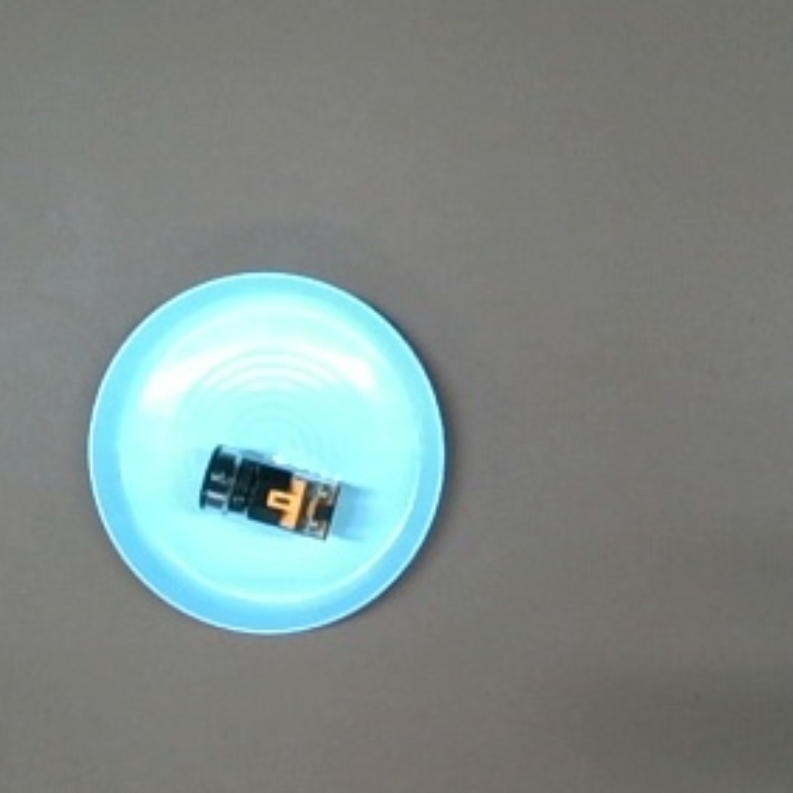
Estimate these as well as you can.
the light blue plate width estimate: 19 centimeters
